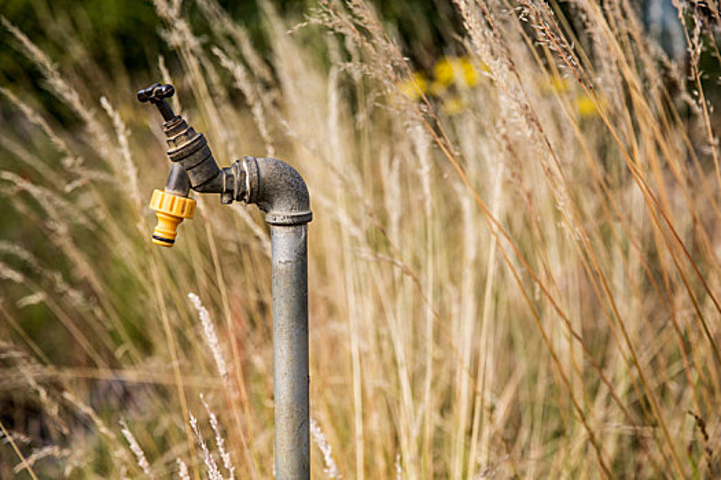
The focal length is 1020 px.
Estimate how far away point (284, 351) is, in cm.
77.6
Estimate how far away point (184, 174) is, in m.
0.752
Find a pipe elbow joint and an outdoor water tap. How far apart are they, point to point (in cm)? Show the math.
Pipe elbow joint: at (276, 191), depth: about 76.9 cm
Outdoor water tap: at (184, 169), depth: about 75.0 cm
Offset across the image: about 6.8 cm
Depth offset = 76.9 - 75.0 = 1.9 cm
Straight-line distance = sqrt(offset across the image^2 + depth offset^2) = sqrt(6.8^2 + 1.9^2) = 7.1 cm
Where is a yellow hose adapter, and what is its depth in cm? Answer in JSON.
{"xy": [169, 216], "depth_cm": 74.2}
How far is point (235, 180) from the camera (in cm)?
76.8
